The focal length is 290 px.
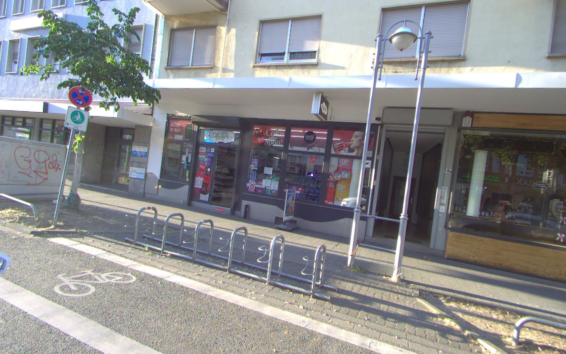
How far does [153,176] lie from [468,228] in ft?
35.1

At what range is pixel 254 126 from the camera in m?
9.76

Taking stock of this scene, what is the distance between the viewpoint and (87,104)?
6051 mm

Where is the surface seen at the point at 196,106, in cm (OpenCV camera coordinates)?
(-326, -280, 1078)

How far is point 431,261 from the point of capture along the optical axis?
6977 millimetres

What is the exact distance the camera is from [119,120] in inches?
424

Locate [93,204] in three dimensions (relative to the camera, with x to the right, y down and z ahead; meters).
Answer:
(-5.87, 0.58, 8.94)

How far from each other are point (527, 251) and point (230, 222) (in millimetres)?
7539

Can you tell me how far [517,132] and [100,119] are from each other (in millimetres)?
13448

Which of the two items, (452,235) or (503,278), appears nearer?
(503,278)

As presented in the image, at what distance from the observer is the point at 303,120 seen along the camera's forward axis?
9.10m

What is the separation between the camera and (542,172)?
14.4 meters

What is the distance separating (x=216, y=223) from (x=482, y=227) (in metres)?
6.89

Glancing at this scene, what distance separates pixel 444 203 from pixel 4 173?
37.8 feet

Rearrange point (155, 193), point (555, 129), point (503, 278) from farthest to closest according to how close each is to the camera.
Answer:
point (155, 193)
point (555, 129)
point (503, 278)

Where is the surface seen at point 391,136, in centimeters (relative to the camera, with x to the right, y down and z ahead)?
(358, -155, 975)

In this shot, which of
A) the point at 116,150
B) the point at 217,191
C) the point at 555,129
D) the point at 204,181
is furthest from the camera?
the point at 116,150

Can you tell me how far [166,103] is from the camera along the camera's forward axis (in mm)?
11234

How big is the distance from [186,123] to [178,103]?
0.77 m

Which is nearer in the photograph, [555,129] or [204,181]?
[555,129]

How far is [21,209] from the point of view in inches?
260

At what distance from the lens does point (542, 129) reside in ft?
22.2
